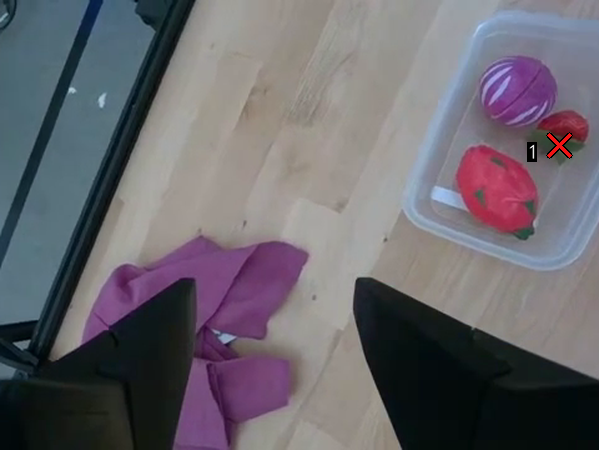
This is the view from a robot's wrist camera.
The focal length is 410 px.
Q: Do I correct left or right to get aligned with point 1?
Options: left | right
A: right
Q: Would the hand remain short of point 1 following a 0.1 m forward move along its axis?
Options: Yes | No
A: Yes
